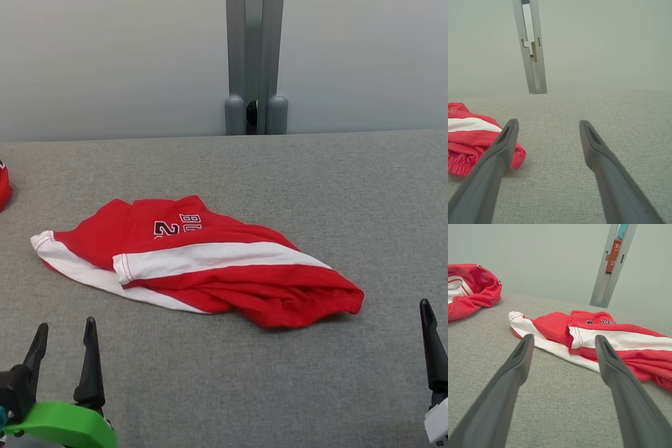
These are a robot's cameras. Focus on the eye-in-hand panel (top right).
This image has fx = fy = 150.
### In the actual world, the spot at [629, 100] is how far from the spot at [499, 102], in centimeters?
35.1cm

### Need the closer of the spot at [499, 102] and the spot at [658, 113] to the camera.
The spot at [658, 113]

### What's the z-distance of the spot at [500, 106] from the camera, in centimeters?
40.1cm

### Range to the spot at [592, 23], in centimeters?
63.8cm

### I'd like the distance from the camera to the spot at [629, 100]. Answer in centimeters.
40.5cm

